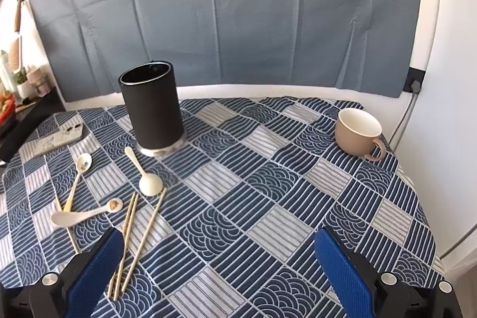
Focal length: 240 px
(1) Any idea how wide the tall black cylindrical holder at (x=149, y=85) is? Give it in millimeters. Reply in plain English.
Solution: Maybe 96 millimeters.
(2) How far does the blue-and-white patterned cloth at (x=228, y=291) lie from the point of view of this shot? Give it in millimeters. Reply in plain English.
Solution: About 280 millimeters.
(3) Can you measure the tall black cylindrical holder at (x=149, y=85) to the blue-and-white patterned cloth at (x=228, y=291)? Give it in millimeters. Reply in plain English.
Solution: That's roughly 343 millimeters.
